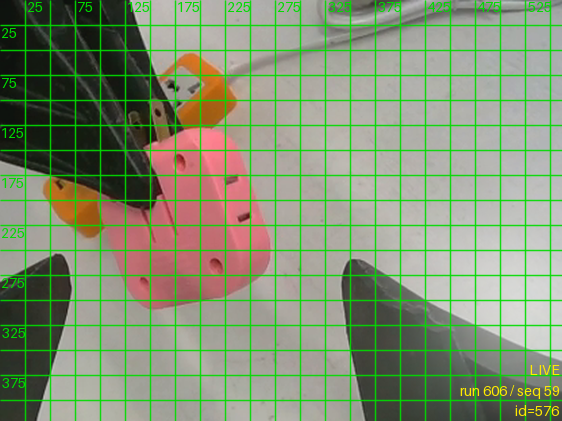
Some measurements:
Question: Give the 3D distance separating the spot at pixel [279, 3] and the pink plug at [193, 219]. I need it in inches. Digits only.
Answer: 12.8

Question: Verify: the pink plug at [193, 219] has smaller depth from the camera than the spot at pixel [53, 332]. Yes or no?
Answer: No.

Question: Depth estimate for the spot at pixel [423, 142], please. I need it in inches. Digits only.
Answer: 13.8

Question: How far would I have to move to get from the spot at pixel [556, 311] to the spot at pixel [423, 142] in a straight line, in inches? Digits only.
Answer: 5.0

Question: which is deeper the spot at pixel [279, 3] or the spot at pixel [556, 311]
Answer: spot at pixel [279, 3]

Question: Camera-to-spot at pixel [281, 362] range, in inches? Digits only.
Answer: 12.3

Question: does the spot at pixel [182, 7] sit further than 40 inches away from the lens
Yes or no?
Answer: No.

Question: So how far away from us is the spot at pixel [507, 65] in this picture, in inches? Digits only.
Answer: 14.1

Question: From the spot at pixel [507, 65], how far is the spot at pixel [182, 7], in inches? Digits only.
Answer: 11.2

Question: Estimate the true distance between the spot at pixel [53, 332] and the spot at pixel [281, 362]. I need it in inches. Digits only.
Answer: 7.9

